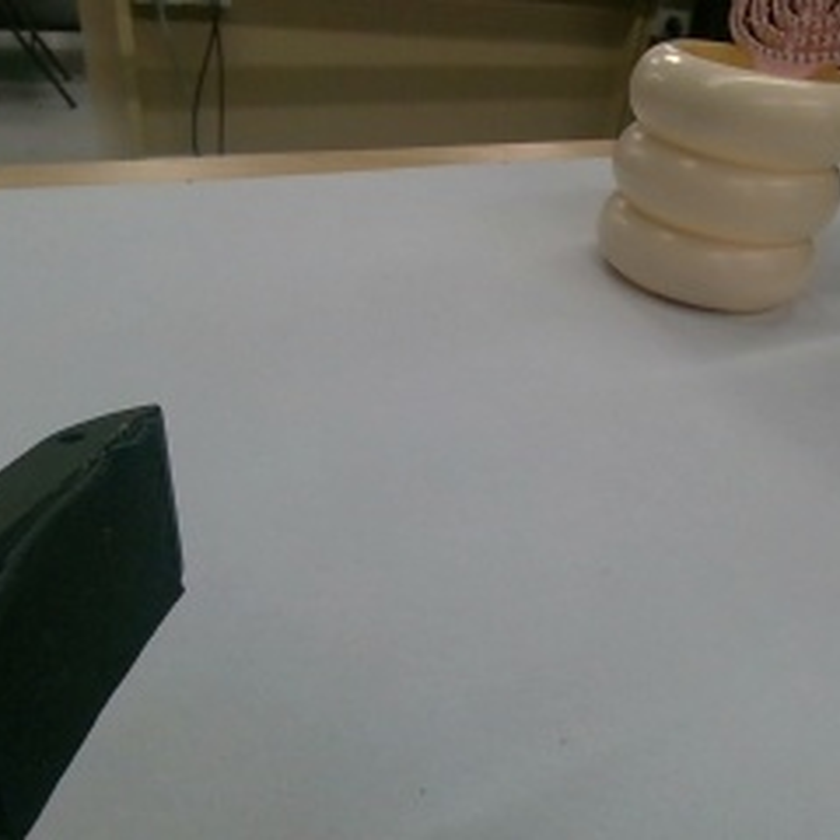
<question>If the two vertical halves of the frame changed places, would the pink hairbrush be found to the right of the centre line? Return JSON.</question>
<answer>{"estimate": "no"}</answer>
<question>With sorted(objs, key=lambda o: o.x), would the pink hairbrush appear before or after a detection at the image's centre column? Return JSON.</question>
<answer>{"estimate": "after"}</answer>
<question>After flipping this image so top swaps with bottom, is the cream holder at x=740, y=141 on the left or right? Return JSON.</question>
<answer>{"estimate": "right"}</answer>
